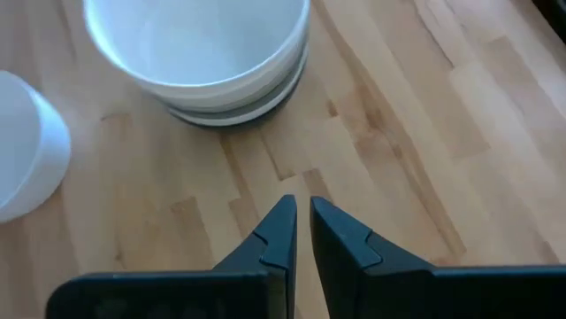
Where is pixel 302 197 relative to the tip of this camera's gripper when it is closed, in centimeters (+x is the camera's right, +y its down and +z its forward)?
(1.1, 2.0, 18.9)

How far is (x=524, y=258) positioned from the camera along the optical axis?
276 millimetres

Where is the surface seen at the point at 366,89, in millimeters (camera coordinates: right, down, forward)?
(95, -79, 325)

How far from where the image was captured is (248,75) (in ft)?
0.649

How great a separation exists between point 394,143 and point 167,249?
26.0 cm

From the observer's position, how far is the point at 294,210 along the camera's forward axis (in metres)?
0.092

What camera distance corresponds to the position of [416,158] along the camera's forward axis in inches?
11.96

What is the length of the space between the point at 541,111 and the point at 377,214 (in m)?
0.214

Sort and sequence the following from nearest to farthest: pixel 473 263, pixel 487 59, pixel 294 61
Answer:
pixel 294 61 → pixel 473 263 → pixel 487 59

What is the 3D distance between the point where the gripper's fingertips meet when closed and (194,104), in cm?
14.3

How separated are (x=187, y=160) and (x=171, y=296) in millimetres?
291

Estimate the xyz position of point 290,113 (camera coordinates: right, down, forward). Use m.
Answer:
(0.010, -0.050, 0.321)

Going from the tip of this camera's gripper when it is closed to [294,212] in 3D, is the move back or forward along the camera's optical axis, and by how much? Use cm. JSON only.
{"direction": "back", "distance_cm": 1.8}

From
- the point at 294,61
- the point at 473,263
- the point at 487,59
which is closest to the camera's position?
the point at 294,61

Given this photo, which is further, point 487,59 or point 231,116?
point 487,59

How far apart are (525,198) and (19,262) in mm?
518

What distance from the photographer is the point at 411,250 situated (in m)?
0.282

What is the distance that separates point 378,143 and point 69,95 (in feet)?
1.174

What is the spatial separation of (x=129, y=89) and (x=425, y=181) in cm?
34.4

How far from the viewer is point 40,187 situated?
27.8 cm

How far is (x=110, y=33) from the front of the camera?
0.210 m

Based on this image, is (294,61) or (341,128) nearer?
(294,61)

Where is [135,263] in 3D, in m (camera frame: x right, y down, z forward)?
(-0.147, 0.105, 0.289)

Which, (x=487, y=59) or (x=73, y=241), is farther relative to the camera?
(x=487, y=59)

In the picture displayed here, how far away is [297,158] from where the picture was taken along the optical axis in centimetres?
30.9

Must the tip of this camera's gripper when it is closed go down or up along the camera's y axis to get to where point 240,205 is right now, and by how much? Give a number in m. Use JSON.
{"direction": "down", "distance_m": 0.029}

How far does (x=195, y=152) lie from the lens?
0.314 meters
